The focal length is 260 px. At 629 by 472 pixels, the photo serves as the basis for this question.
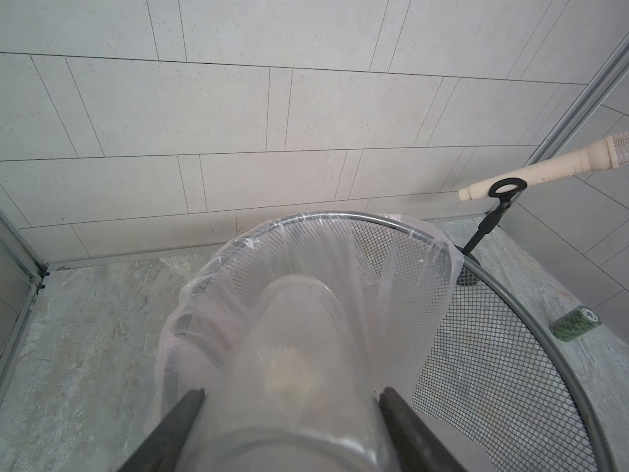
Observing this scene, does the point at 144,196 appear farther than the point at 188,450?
Yes

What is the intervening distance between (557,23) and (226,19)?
0.58m

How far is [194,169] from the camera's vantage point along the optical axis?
476 millimetres

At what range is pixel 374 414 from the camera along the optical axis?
7.9 centimetres

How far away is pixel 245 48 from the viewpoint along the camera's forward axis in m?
0.39

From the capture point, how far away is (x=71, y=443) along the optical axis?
0.978ft

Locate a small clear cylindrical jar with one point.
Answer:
(292, 347)

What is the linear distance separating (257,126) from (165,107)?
14.7 centimetres

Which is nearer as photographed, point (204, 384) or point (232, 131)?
point (204, 384)

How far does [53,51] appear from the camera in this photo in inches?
12.40

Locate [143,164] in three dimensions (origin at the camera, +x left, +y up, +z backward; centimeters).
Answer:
(29.9, 11.7, -43.8)

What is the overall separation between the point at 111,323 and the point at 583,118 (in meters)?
1.08

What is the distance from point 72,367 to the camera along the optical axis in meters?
0.35

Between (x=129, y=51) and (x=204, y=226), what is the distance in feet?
1.00

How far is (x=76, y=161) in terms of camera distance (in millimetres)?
400

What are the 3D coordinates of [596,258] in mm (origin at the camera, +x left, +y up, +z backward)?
(-669, -52, -694)

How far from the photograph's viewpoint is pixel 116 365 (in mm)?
367

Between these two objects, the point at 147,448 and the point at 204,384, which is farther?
the point at 204,384
